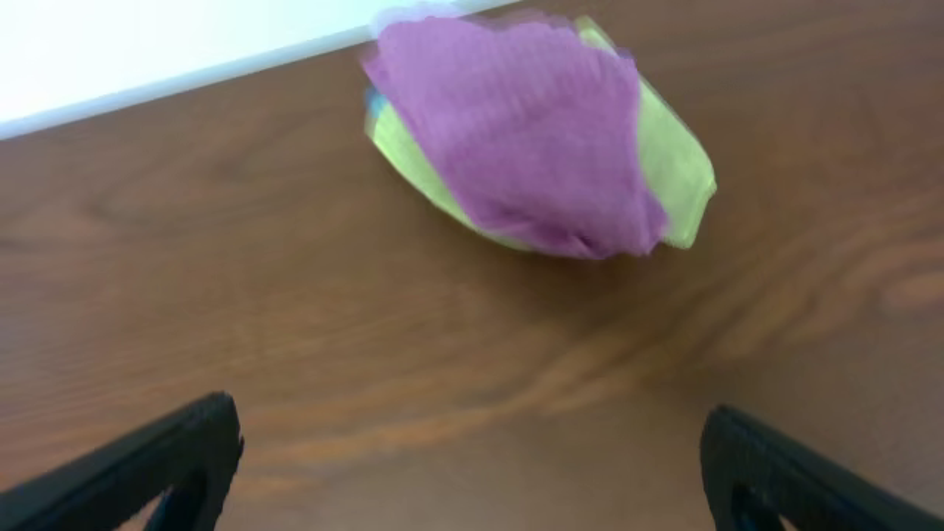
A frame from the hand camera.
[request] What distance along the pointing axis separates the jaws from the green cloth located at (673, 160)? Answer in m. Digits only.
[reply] 0.239
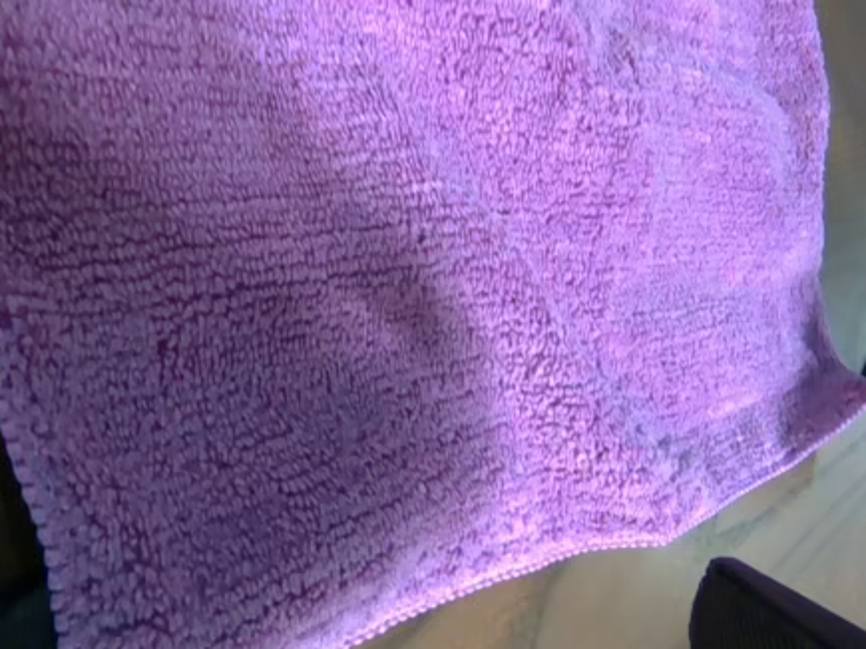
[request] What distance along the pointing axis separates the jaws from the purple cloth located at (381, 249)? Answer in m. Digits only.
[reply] 0.046
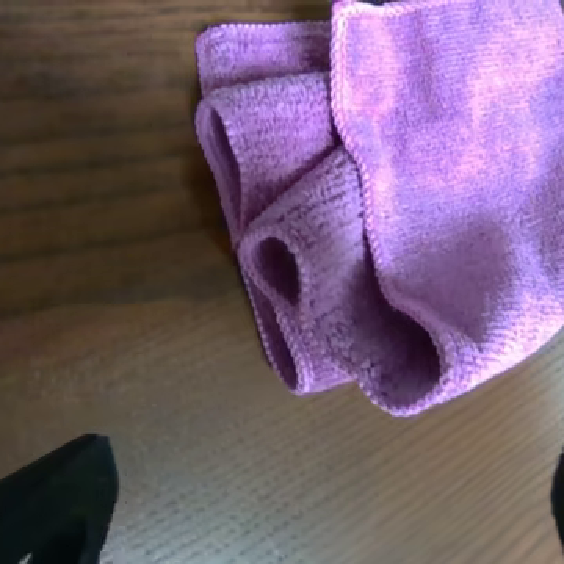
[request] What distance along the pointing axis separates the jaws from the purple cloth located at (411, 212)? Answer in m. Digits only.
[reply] 0.096
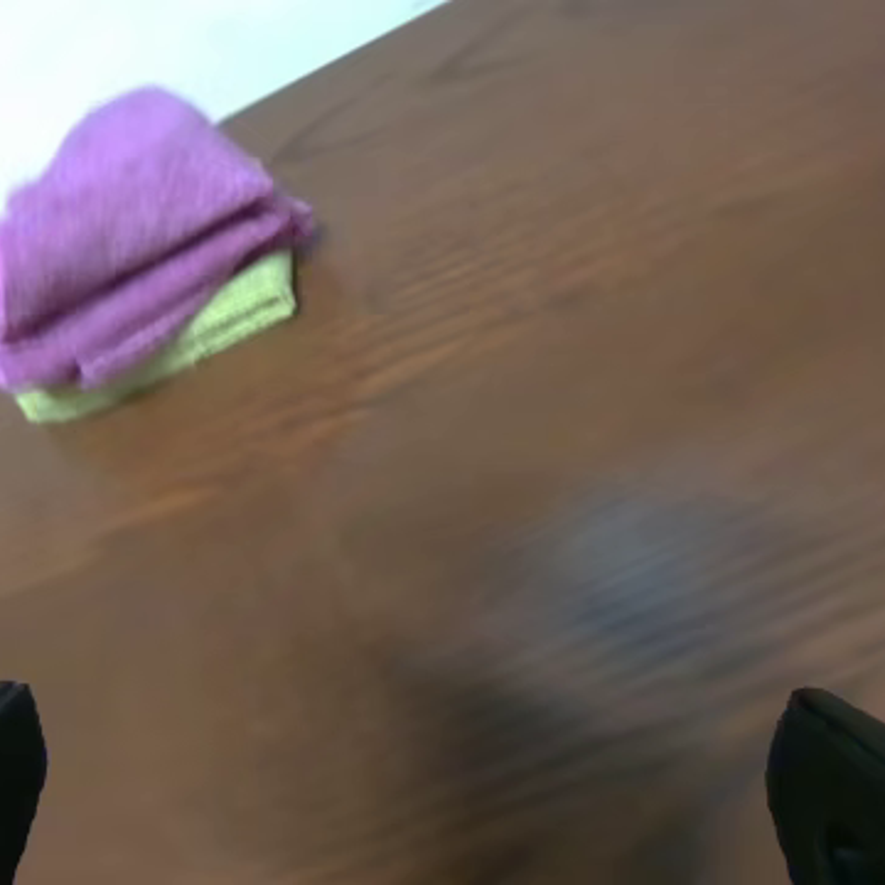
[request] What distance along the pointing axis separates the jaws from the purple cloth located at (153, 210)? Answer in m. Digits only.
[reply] 0.285
